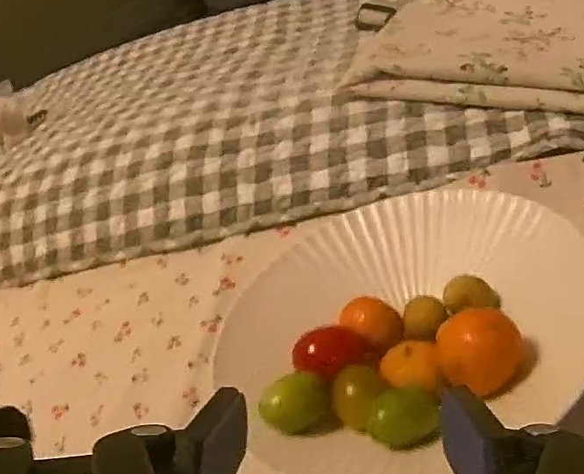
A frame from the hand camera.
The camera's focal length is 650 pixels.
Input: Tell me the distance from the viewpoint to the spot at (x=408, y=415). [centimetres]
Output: The camera is 27.7 centimetres from the spot at (x=408, y=415).
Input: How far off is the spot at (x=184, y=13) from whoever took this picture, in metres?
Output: About 1.008 metres.
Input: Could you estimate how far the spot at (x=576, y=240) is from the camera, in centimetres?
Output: About 32.3 centimetres from the camera.
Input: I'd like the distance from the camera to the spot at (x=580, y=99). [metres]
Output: I'd say 0.432 metres.
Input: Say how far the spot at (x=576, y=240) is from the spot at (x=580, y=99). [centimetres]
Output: Roughly 16.1 centimetres in a straight line.
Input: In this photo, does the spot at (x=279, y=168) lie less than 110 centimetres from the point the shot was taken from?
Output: yes
